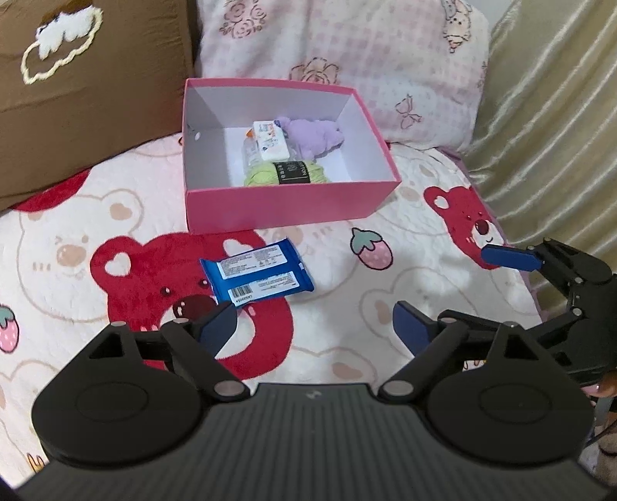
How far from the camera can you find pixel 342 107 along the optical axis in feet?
1.586

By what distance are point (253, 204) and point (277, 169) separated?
0.207 ft

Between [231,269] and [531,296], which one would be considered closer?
[231,269]

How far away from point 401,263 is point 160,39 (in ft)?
1.647

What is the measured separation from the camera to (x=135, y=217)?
0.343m

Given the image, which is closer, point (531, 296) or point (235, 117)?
point (235, 117)

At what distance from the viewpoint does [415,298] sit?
0.420 metres

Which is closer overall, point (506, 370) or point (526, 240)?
point (506, 370)

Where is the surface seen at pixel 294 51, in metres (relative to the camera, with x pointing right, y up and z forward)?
(-0.028, 0.301, 0.395)

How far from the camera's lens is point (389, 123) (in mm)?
536

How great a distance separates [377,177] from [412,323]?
34.3 cm

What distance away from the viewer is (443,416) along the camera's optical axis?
4.8cm

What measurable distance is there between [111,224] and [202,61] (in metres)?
0.295

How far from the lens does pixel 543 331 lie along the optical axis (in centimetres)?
12.1

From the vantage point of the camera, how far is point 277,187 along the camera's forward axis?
0.313 metres

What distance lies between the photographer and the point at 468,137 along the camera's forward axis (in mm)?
633

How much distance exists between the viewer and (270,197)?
328 millimetres

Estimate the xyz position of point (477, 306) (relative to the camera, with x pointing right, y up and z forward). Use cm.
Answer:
(29.9, -12.4, 44.6)

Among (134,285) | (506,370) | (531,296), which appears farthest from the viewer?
(531,296)

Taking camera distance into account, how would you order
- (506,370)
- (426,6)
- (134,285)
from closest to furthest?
(506,370) < (134,285) < (426,6)

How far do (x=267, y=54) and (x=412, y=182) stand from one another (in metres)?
0.363

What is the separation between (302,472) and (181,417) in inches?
1.10

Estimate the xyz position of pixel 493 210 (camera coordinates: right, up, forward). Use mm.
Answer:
(616, 93, 828)
